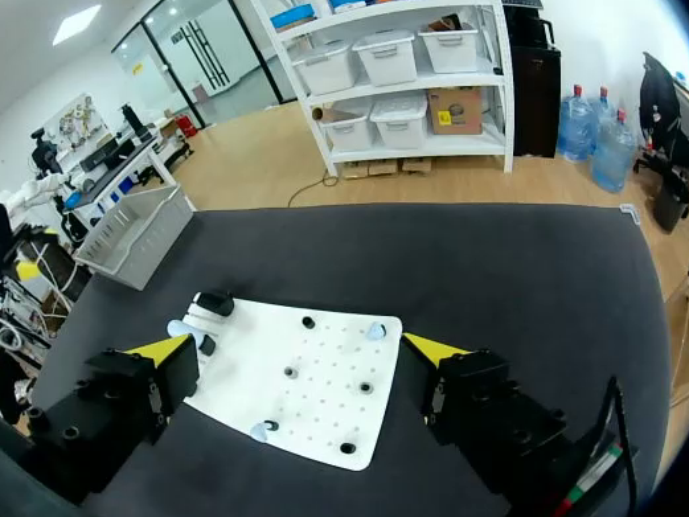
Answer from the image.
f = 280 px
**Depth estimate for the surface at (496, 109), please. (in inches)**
Maybe 59 inches.

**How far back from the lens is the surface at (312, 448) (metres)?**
The depth is 0.22 metres.

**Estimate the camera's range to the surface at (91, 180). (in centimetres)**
Depth: 138 centimetres.

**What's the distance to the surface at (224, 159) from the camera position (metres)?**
About 2.61 metres from the camera.

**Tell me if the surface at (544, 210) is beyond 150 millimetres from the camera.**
Yes

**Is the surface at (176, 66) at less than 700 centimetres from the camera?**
Yes

